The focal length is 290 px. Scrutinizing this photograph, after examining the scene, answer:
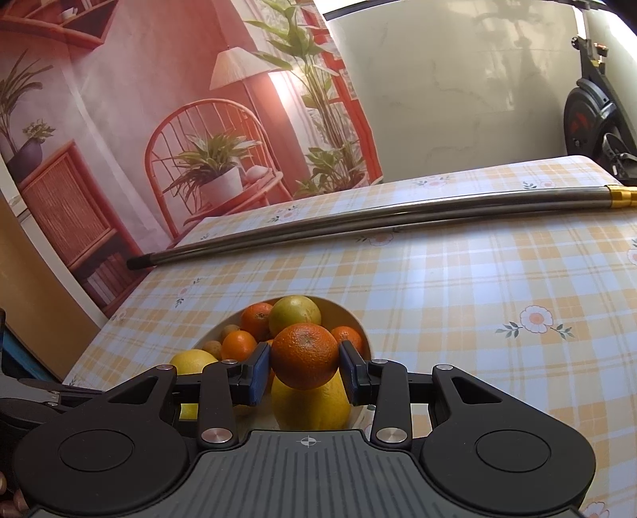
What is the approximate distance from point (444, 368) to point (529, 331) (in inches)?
6.50

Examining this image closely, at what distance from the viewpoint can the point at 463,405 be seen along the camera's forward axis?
63 millimetres

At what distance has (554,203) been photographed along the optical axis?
0.25 meters

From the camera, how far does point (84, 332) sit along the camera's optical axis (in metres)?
1.00

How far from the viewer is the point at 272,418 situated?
0.715ft

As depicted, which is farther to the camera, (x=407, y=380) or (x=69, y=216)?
(x=69, y=216)

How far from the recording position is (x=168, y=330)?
392 millimetres

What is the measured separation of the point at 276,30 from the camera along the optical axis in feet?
2.56

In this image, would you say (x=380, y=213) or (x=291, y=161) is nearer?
(x=380, y=213)

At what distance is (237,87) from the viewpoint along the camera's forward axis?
0.78 metres

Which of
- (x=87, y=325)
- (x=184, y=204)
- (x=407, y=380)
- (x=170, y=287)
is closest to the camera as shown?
(x=407, y=380)

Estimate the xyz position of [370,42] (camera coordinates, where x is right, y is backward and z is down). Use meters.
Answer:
(0.292, -0.987, -1.042)

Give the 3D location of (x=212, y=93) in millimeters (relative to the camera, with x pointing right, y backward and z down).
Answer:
(-281, -746, -563)

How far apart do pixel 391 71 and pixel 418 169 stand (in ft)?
1.64

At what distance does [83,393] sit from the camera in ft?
0.58

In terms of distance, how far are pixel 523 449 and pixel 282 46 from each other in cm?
116.8

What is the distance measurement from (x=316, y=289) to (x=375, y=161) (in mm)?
1076

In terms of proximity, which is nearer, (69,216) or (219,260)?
(219,260)

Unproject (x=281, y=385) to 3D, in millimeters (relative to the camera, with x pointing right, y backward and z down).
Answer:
(-15, -180, 68)

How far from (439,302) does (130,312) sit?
513 millimetres

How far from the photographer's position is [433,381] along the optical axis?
85 mm

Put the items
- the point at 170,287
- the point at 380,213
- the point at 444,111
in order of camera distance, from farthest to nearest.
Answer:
the point at 444,111
the point at 170,287
the point at 380,213

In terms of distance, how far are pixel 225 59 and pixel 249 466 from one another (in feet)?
3.35
